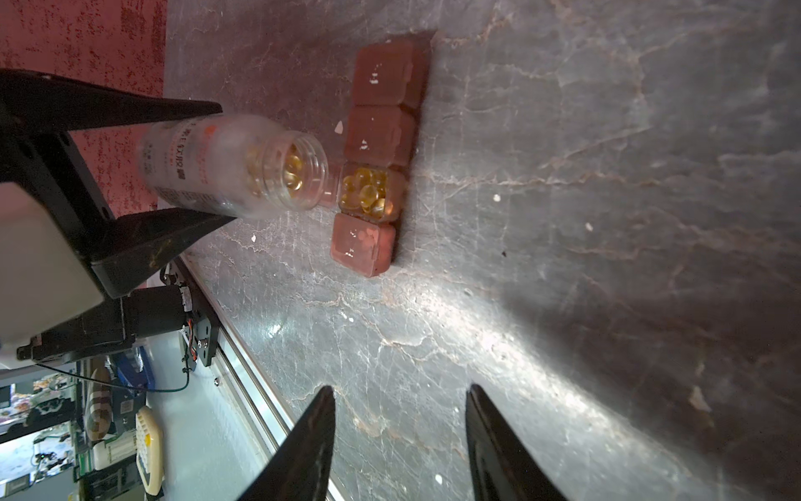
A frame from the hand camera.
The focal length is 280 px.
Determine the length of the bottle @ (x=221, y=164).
9.8 cm
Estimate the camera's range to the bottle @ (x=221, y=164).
12.8 cm
